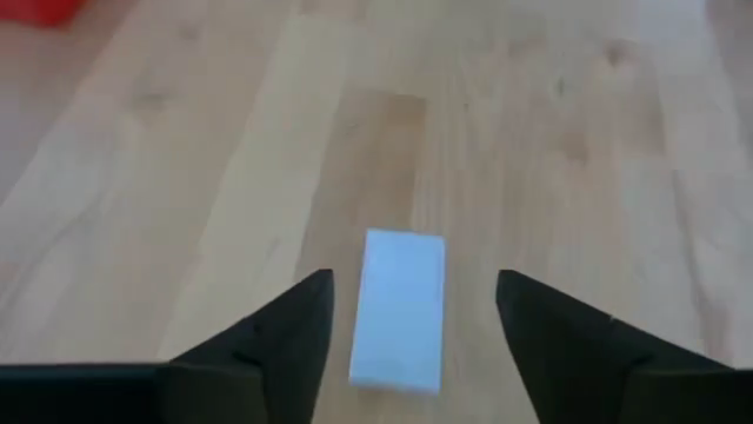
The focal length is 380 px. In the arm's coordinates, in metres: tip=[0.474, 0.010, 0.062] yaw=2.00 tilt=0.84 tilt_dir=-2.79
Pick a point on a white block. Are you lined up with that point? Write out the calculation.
White block: pixel (400, 309)
Going straight down, the gripper lands at: (397, 316)
Offset right in the picture: about 0.001 m
Offset up in the picture: about 0.003 m
Picture right, in the arm's axes = (cos(yaw), sin(yaw)) = (cos(2.00), sin(2.00)) = (-0.416, 0.909)
Picture up, in the arm's axes = (-sin(yaw), cos(yaw)) = (-0.909, -0.416)
Move = offset right * picture right + offset up * picture up = 0.001 * (-0.416, 0.909) + 0.003 * (-0.909, -0.416) = (-0.003, 0.000) m
Target = tip + move = (0.474, 0.010) + (-0.003, 0.000) = (0.471, 0.010) m
Length of the move = sqrt((-0.003)^2 + 0.000^2) = 0.003 m
Lined up (within 0.02 m)? 0.003 < 0.02, so yes
